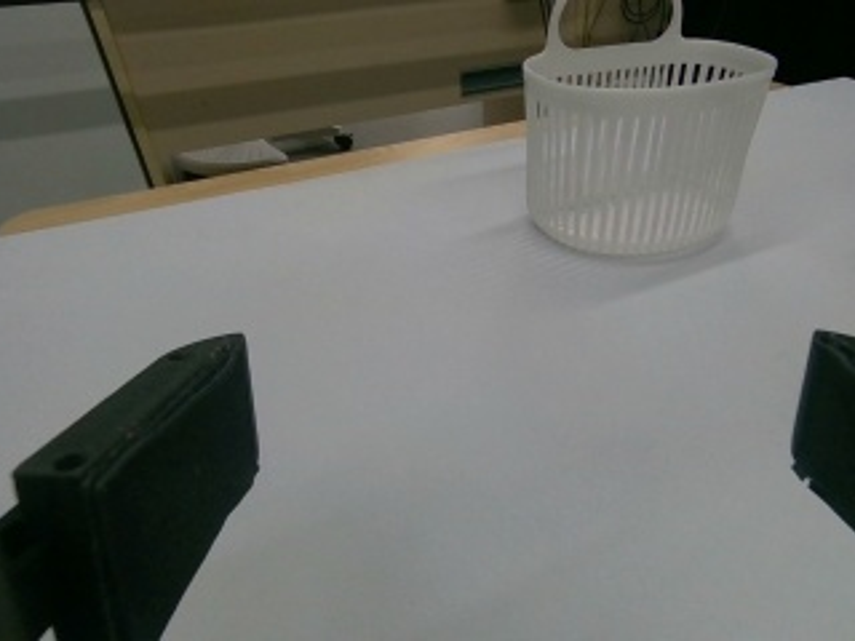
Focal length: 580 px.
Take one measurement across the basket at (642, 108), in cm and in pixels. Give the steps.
Physical size ~ 11.6 cm
Opposite edges: (527, 128), (752, 128)
Size in pixels = 752 - 527 = 225 px
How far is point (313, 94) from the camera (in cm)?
140.5
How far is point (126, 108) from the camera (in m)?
1.237
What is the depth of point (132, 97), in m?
1.241
